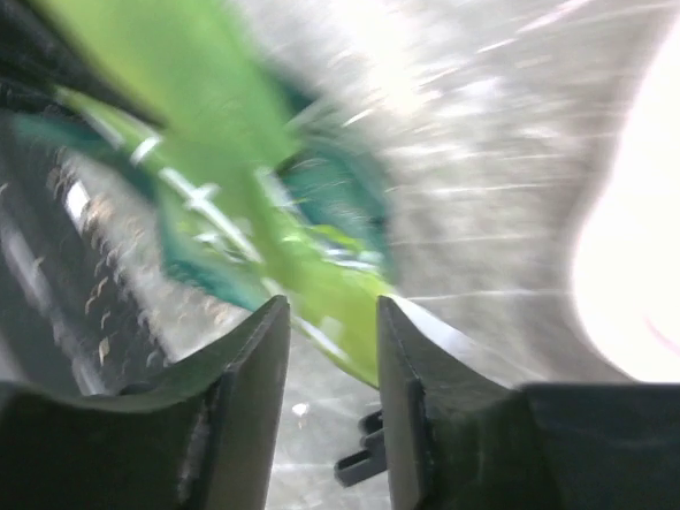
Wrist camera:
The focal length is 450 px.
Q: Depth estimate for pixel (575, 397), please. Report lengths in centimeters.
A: About 3.3 cm.
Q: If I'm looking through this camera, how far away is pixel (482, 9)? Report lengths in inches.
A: About 11.5 in.
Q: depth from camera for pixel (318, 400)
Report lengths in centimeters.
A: About 34.1 cm.
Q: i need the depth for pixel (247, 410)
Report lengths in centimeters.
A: About 9.5 cm.
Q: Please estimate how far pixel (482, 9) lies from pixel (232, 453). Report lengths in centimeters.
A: About 31.0 cm.
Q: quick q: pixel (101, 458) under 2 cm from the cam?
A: No.
